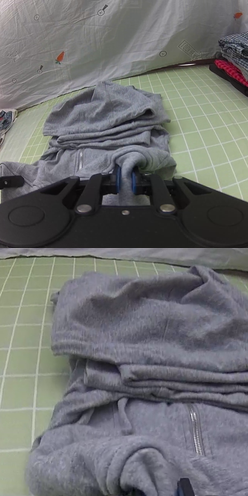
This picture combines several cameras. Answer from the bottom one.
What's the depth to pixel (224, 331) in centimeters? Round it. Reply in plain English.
It's 34 centimeters away.
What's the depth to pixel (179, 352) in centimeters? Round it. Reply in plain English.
It's 33 centimeters away.
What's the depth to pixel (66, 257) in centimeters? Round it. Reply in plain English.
It's 55 centimeters away.
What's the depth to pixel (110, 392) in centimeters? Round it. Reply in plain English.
It's 29 centimeters away.
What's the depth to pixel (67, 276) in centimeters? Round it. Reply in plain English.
It's 50 centimeters away.
